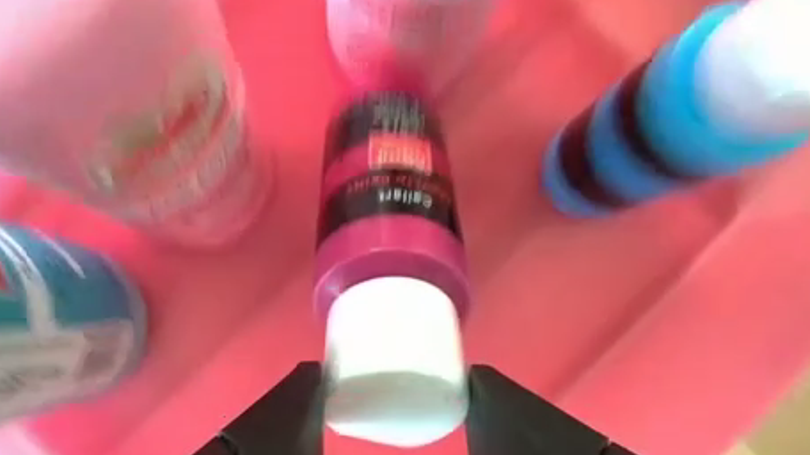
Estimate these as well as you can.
Find the true width of the magenta bottle located at (393, 287). No need to be exact.
Answer: ~3 centimeters.
Find the distance between the white cap located at (397, 365) and the camera. No need to be exact.
Answer: ~10 centimeters.
Estimate the distance between the camera and the pink tray. No need to be exact.
Answer: ~19 centimeters.
5 centimeters: is the white cap located at (397, 365) wider than that? True or false?
Answer: False.
